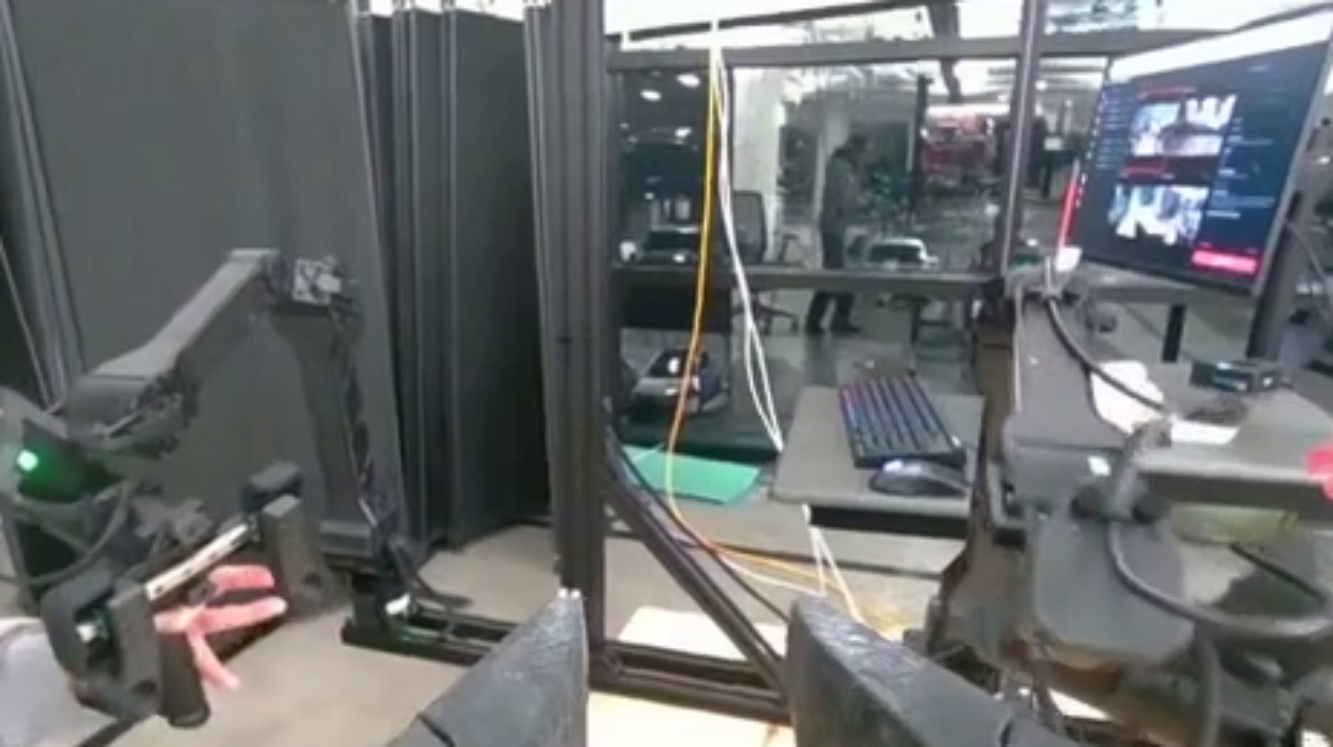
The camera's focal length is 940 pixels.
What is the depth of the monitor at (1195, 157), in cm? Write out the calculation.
Actual size ~ 29.7 cm
Endpoints: (1166, 276), (1226, 35)
Size in the image = sqrt((1226 - 1166)**2 + (276 - 35)**2) = 248 px
Distance = focal length * actual size / size in the image = 940 * 29.7 / 248 = 112.6 cm
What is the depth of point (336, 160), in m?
2.450
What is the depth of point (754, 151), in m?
3.623
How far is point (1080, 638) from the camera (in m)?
0.353
